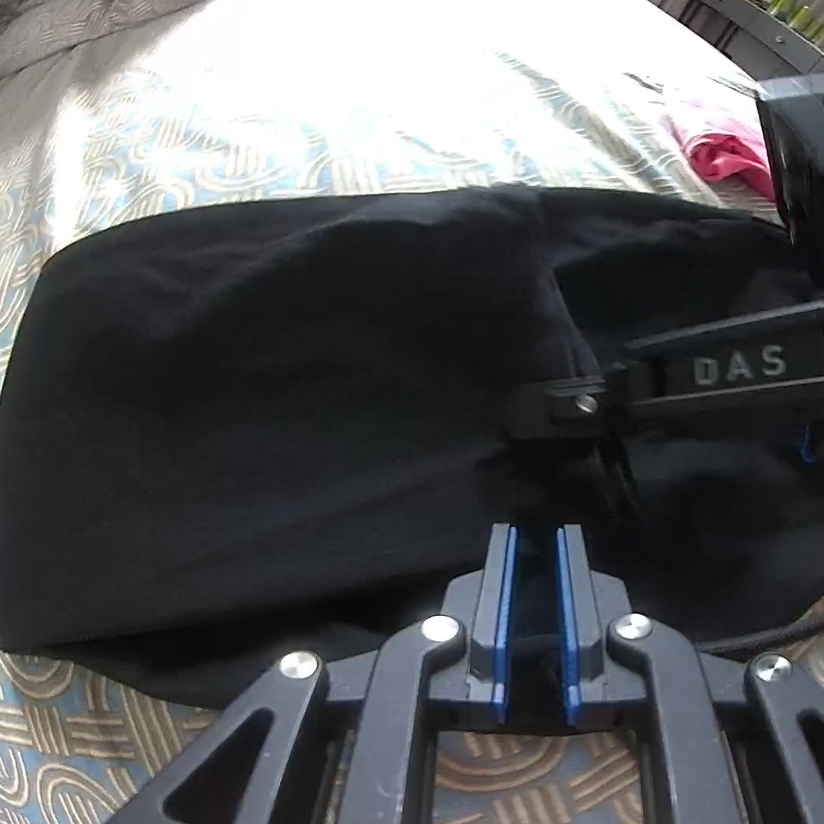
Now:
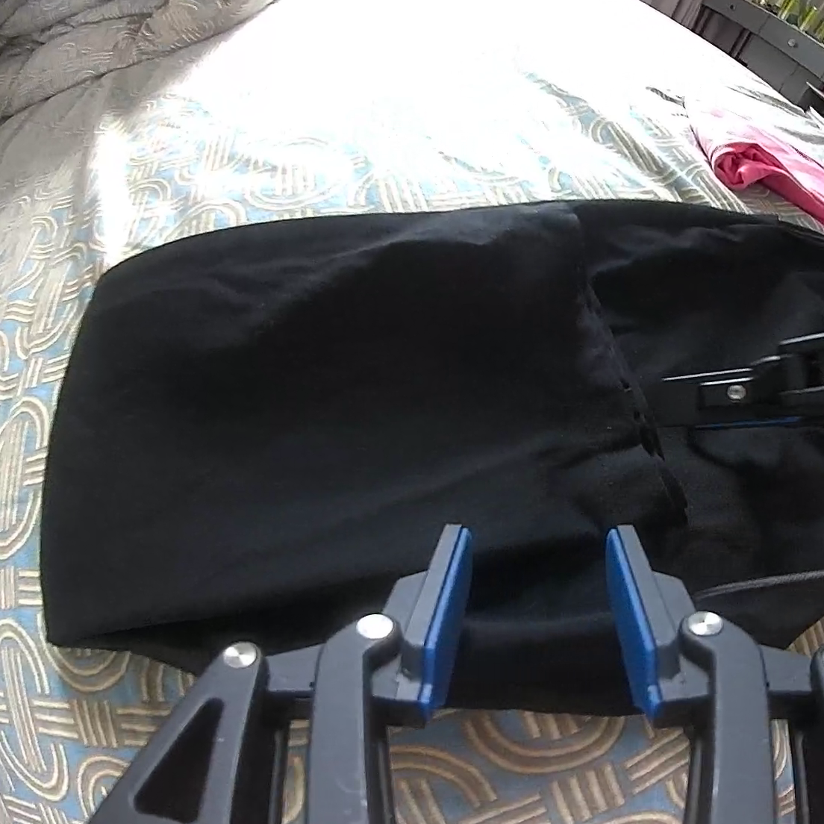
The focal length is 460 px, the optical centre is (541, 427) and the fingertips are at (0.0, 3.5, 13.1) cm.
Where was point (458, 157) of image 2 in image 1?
[418, 137]
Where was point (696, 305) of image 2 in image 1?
[662, 304]
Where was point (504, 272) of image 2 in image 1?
[456, 258]
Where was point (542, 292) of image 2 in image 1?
[497, 282]
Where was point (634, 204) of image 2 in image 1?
[602, 194]
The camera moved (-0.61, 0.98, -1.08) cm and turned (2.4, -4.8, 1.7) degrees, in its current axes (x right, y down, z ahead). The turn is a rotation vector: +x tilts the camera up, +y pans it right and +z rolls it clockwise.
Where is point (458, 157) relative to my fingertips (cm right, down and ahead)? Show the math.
Same point in image 1: (418, 137)
Lens distortion: too large to triangulate
Depth ≈ 24.7 cm
Right of the camera ≈ -5.1 cm
Down from the camera ≈ -16.8 cm
Offset = (right, down, depth) − fingertips = (-5.1, -16.8, 24.7) − (0.0, 3.5, 13.1) = (-5.1, -20.3, 11.6) cm
Between the fingers? no
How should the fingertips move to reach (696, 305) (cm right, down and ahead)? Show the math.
Same point in image 1: (662, 304)
Lens distortion: too large to triangulate
Depth ≈ 22.1 cm
Right of the camera ≈ 8.0 cm
Down from the camera ≈ -6.3 cm
Offset = (right, down, depth) − fingertips = (8.0, -6.3, 22.1) − (0.0, 3.5, 13.1) = (8.0, -9.8, 9.0) cm
Between the fingers? no
